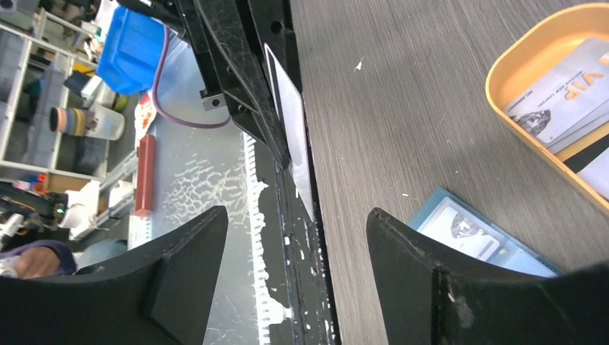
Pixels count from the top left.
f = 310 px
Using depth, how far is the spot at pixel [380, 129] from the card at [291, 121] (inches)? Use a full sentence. The distance separating the spot at pixel [380, 129] and the card at [291, 121] is roughly 9.0in.
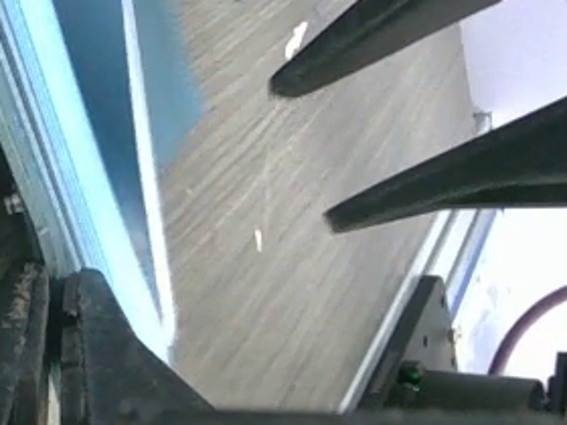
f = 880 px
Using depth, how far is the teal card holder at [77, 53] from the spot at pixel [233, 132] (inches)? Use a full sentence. The distance separating the teal card holder at [77, 53] and the spot at pixel [233, 132] is roughly 6.1in.
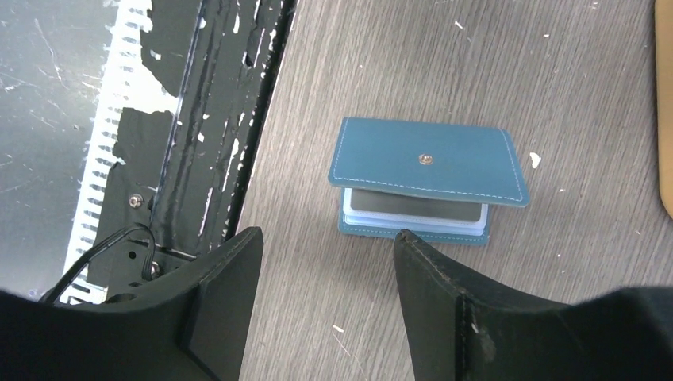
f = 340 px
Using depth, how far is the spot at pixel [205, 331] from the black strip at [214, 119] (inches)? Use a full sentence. The distance separating the spot at pixel [205, 331] and the black strip at [214, 119] is roughly 8.1in.
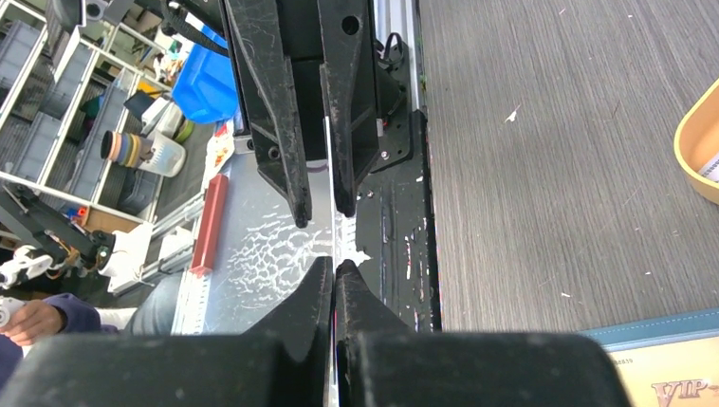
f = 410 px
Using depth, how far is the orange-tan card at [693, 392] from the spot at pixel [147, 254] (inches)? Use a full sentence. The distance separating the orange-tan card at [693, 392] and the spot at pixel [147, 254] is roughly 39.0in.
